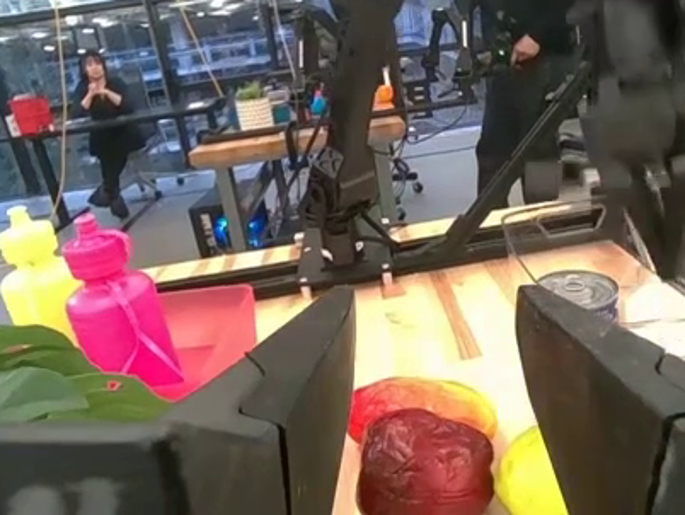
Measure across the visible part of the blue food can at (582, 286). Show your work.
Physical size ≈ 7.7 cm
Edges: (551, 273), (617, 301)
Size in pixels = sqrt((617 - 551)^2 + (301 - 273)^2) = 72 px
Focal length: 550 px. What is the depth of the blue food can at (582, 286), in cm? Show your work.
Distance = focal length * physical size / size in pixels = 550 * 7.7 / 72 = 58.8 cm
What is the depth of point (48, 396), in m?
0.19
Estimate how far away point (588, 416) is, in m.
0.08
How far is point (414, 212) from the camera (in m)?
3.20
